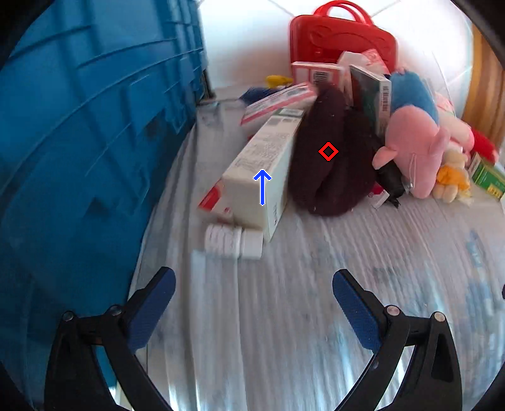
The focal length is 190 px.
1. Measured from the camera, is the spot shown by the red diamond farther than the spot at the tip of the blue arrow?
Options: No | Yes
Yes
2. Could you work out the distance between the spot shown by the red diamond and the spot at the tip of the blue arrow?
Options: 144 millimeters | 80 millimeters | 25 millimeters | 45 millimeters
80 millimeters
